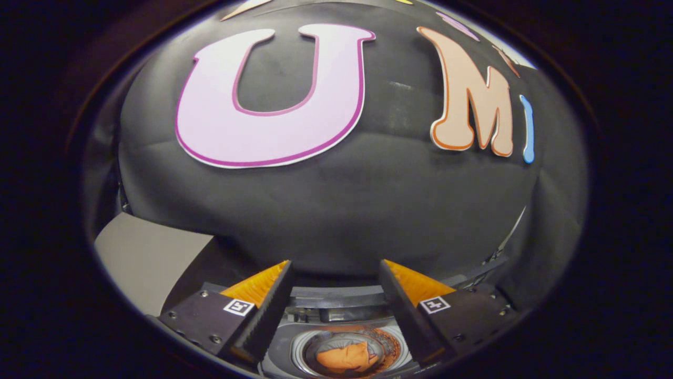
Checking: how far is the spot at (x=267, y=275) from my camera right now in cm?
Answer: Maybe 11.7 cm.
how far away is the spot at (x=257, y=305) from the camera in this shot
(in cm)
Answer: The depth is 7.4 cm.
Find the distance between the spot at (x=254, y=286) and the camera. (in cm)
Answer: Roughly 9.6 cm from the viewpoint.
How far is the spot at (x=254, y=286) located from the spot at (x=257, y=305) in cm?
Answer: Around 2.5 cm, point to point.
